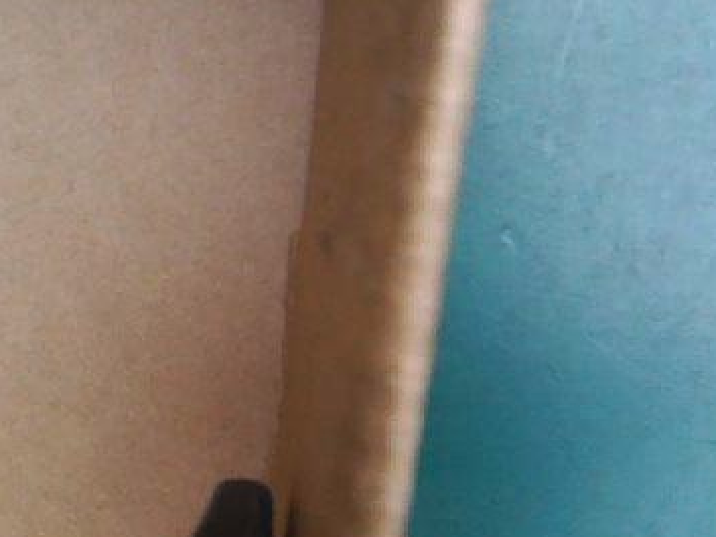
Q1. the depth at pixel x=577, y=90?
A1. Around 165 mm

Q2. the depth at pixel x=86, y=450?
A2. Around 165 mm

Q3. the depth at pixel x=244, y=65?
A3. Around 155 mm

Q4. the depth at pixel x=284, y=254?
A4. Around 158 mm

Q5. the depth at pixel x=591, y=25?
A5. Around 163 mm

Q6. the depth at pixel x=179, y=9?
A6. Around 155 mm

